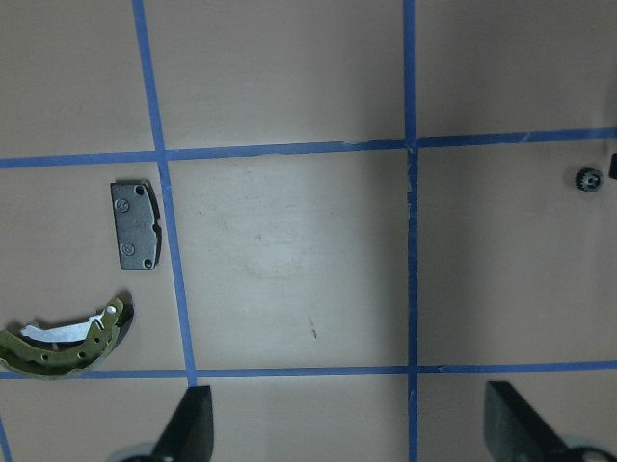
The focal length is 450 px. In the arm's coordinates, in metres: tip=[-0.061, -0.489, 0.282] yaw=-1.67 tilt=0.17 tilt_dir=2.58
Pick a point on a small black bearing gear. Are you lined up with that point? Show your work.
Small black bearing gear: at (590, 177)
Going straight down, the gripper lands at: (345, 217)
Offset right in the image: about 0.225 m
Offset up in the image: about 0.040 m
Image right, in the arm's axes = (cos(yaw), sin(yaw)) = (cos(-1.67), sin(-1.67)) = (-0.099, -0.995)
Image up, in the arm's axes = (-sin(yaw), cos(yaw)) = (0.995, -0.099)
Move = offset right * image right + offset up * image up = 0.225 * (-0.099, -0.995) + 0.040 * (0.995, -0.099) = (0.018, -0.228) m
Goal = tip + move = (-0.061, -0.489) + (0.018, -0.228) = (-0.043, -0.717) m
Distance to move = sqrt(0.018^2 + (-0.228)^2) = 0.229 m
Lined up (within 0.02 m)? 0.229 >= 0.02, so no
